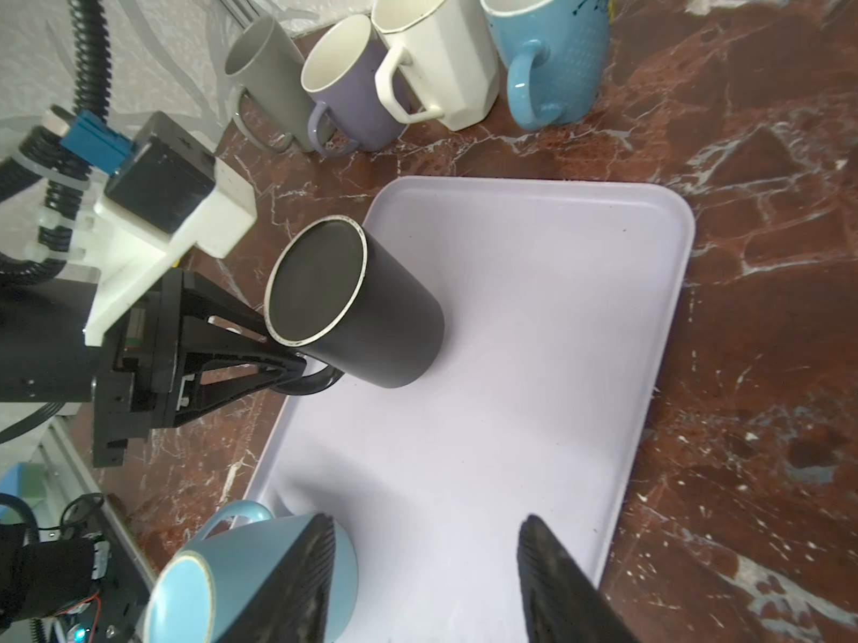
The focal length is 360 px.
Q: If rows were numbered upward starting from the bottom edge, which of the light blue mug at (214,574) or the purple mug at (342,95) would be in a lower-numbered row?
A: the light blue mug
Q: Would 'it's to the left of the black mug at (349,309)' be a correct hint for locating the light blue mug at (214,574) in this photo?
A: yes
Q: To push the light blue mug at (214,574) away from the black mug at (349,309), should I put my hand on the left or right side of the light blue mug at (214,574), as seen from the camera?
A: right
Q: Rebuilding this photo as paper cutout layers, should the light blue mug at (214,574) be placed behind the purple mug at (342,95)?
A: no
